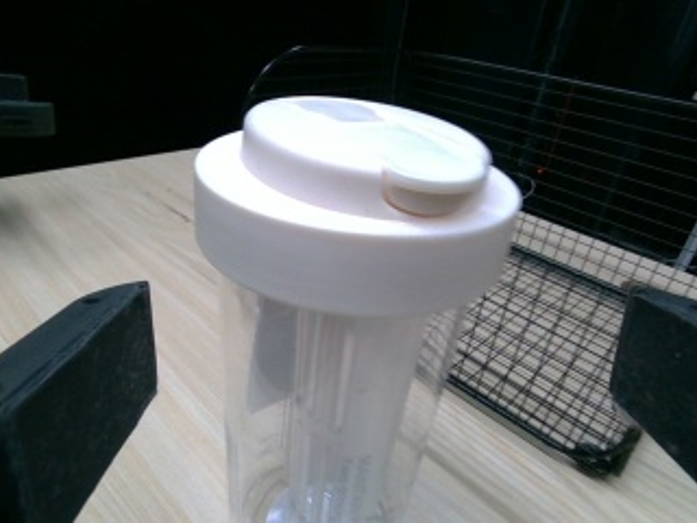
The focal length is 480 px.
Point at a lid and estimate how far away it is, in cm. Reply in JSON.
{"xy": [356, 201], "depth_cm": 9.6}
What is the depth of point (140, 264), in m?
0.383
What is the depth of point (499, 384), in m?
0.303
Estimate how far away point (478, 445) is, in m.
0.258
